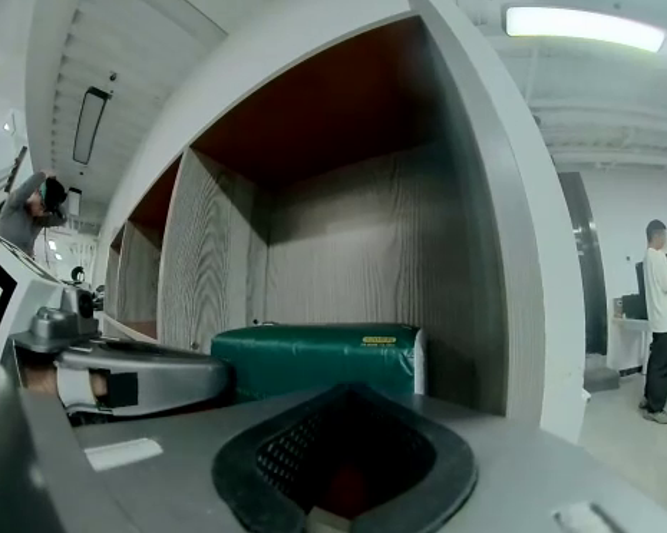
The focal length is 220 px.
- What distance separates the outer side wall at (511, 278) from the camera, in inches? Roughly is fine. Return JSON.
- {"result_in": 2}
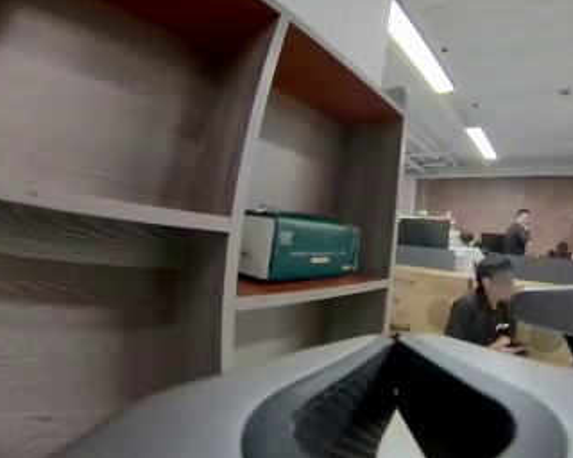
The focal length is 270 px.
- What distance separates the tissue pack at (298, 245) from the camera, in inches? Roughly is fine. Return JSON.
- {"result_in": 12}
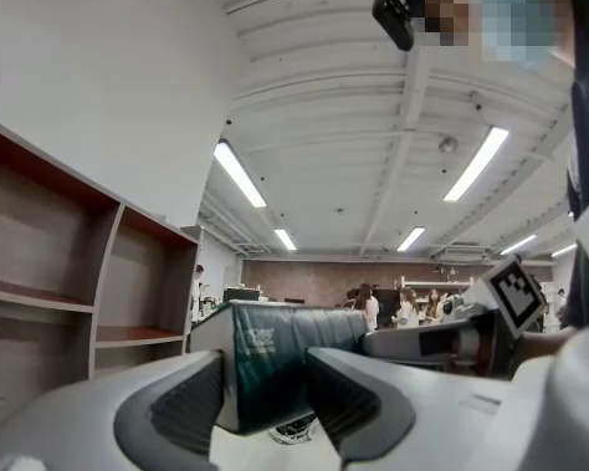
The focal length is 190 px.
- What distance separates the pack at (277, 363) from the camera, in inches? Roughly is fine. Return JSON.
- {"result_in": 4}
